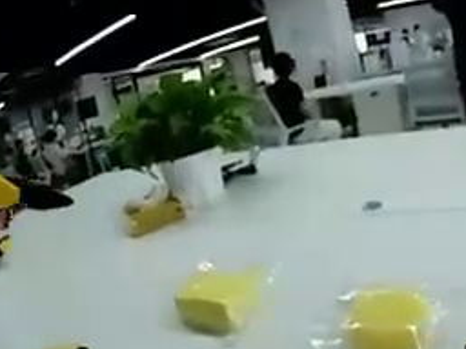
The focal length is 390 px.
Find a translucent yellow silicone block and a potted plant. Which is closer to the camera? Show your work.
Translucent yellow silicone block: pixel (390, 320), depth ≈ 31.1 cm
Potted plant: pixel (179, 126), depth ≈ 80.0 cm
Compare the depths: 31.1 < 80.0
Closer: translucent yellow silicone block
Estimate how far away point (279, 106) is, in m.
3.210
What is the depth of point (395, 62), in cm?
537.2
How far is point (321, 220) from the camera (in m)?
0.667
